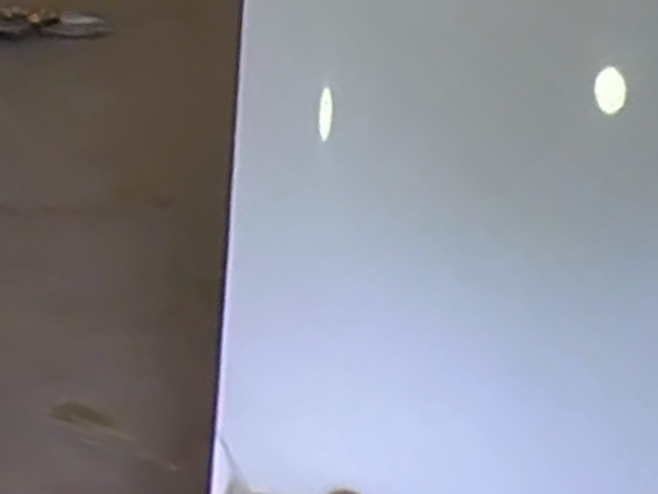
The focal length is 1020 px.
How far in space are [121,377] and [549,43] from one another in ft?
0.971

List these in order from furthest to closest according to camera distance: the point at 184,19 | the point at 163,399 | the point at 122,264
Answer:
the point at 184,19 > the point at 122,264 > the point at 163,399

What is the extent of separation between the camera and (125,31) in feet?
3.113

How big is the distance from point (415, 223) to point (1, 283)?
23.6cm

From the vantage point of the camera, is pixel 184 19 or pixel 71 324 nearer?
pixel 71 324

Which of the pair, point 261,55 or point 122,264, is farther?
point 122,264

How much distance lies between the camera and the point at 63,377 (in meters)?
0.499

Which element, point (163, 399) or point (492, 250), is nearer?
point (163, 399)

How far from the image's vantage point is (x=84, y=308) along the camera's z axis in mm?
554

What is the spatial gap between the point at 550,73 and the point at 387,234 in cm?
14.9

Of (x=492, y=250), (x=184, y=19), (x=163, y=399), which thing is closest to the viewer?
(x=163, y=399)

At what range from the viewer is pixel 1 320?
54.0 centimetres

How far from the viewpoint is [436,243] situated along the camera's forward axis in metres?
0.516

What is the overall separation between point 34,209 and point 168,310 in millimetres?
155

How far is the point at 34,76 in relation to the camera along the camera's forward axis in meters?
0.870

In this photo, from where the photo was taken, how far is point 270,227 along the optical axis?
1.448 ft

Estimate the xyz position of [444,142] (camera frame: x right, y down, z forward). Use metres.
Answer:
(0.061, -0.056, 0.544)

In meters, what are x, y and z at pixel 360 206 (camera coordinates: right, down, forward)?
(0.015, -0.020, 0.497)

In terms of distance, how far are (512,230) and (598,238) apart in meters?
0.061

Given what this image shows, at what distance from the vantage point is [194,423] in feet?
1.504

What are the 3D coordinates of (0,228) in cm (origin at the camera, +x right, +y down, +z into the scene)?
(-20.2, -1.2, 62.2)

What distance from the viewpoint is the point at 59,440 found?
1.494 feet

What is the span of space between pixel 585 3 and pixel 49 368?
0.352 m
